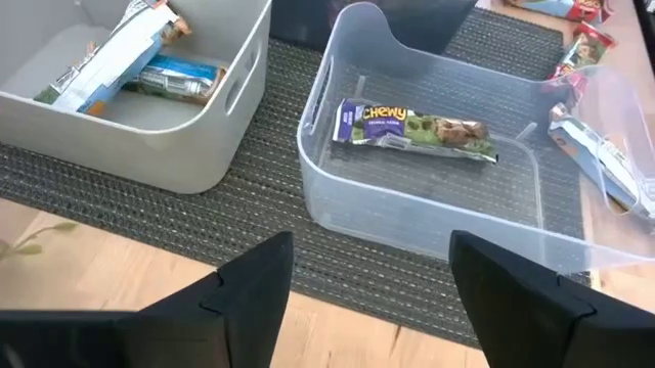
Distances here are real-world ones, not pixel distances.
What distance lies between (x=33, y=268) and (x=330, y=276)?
0.179m

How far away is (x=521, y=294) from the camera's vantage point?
6.7 centimetres

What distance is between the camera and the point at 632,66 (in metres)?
0.385

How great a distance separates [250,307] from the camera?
0.071 meters

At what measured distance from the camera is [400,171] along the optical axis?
0.884 feet

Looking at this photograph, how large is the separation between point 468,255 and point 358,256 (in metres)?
0.146

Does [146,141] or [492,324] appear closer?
[492,324]

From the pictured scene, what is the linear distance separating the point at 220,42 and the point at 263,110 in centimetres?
6.1

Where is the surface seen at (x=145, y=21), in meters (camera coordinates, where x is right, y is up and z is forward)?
(-0.134, 0.120, 0.238)

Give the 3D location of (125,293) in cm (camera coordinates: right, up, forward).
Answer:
(-12.3, -6.4, 19.7)

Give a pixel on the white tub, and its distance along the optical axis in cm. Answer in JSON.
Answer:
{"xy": [122, 102], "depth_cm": 24.4}

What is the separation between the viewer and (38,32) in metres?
0.240

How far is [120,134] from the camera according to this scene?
0.157m

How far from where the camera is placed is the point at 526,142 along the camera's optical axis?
0.298 m

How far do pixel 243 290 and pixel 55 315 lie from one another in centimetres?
3.5

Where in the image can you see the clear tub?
(430, 175)

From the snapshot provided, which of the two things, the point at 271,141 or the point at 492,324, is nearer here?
the point at 492,324

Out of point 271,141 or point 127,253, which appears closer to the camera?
point 127,253

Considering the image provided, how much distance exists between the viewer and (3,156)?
221 mm
